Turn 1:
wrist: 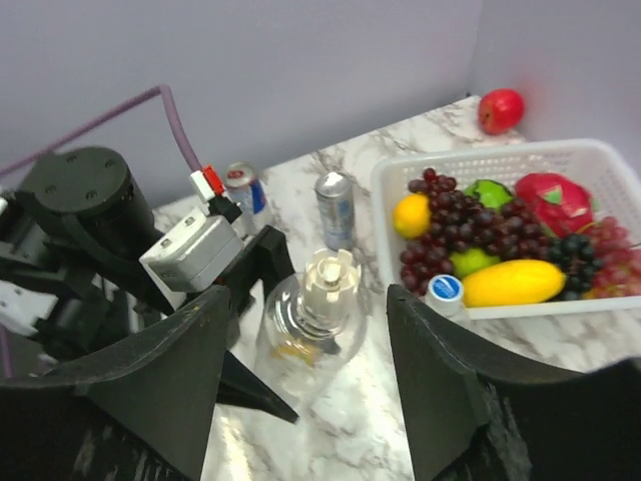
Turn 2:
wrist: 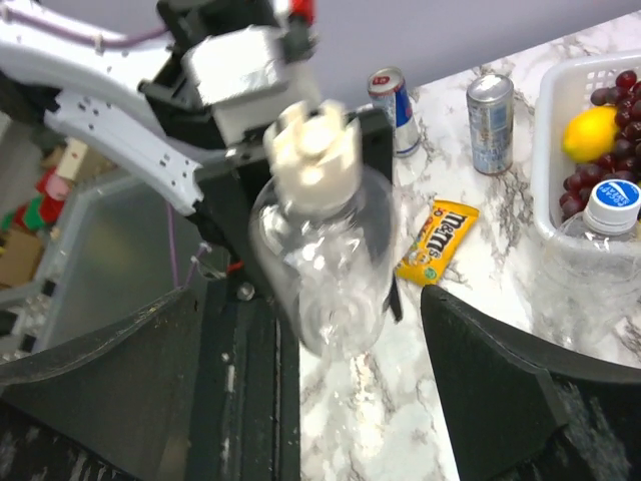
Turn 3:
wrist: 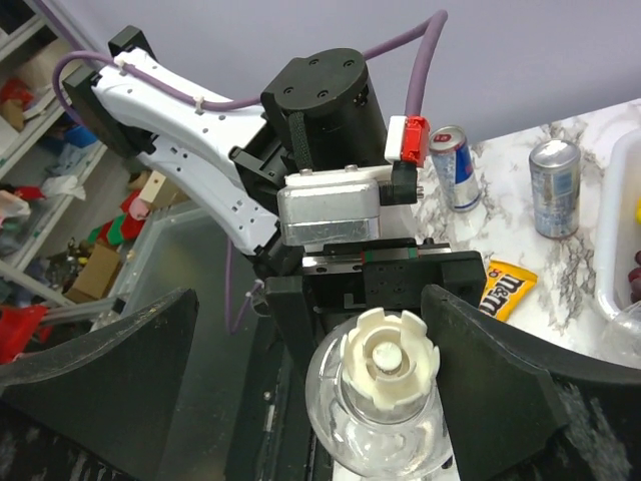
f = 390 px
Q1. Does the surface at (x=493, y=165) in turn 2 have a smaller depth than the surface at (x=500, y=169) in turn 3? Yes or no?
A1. yes

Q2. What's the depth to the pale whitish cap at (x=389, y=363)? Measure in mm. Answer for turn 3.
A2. 118mm

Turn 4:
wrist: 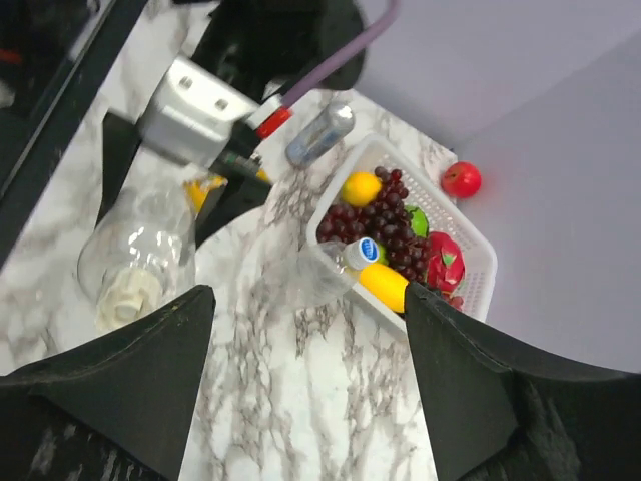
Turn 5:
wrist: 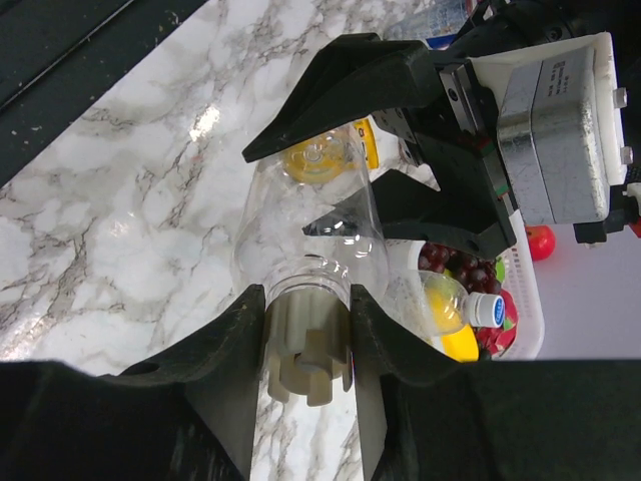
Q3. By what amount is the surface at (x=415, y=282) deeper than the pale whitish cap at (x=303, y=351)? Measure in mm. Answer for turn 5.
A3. 270mm

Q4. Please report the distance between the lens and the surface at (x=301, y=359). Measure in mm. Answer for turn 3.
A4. 226mm

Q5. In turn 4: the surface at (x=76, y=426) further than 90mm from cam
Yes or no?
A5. no

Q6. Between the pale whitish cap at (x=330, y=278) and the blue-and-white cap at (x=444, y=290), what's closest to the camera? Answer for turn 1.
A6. the pale whitish cap

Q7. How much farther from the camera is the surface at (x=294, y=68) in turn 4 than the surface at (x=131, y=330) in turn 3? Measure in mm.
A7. 159mm

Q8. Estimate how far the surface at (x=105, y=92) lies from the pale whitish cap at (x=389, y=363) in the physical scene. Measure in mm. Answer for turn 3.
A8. 383mm

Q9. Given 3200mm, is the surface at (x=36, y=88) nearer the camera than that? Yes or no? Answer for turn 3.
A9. yes

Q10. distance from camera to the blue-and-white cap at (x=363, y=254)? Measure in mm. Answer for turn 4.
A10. 429mm

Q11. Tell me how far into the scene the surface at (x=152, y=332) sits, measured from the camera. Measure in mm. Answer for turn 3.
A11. 111mm

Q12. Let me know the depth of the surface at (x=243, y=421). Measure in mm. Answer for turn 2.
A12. 507mm

